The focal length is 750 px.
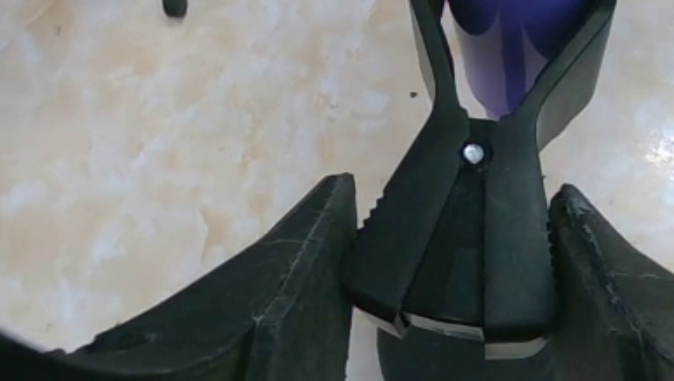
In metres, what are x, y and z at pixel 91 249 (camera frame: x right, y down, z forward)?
(-0.120, 0.028, 0.401)

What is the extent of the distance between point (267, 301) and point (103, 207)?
334 mm

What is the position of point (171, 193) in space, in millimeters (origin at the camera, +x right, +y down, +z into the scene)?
(-81, 0, 399)

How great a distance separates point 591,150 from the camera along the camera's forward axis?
13.69 inches

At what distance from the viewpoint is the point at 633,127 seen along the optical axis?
0.345 m

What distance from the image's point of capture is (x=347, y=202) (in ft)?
0.450

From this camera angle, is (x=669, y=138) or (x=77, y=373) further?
(x=669, y=138)

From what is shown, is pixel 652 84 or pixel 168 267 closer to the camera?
pixel 652 84

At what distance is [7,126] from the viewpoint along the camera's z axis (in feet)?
1.431

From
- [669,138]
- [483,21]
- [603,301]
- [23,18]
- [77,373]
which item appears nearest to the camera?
[77,373]

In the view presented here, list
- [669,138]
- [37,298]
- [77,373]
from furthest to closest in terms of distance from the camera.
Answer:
1. [37,298]
2. [669,138]
3. [77,373]

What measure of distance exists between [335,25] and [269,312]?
0.331 metres

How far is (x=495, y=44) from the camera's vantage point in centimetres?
15.0

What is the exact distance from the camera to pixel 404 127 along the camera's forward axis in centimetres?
37.6

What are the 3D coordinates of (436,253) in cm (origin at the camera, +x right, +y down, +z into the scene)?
(1.6, 1.0, 12.3)

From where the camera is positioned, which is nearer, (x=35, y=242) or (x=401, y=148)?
(x=401, y=148)

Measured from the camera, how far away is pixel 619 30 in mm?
360

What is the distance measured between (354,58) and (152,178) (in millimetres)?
120

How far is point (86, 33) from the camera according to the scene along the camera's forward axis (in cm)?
44.1

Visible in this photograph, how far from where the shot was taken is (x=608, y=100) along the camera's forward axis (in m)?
0.352

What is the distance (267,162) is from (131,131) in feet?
0.258

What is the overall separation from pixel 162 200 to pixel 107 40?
105 millimetres

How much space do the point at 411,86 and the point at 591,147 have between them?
0.095 m
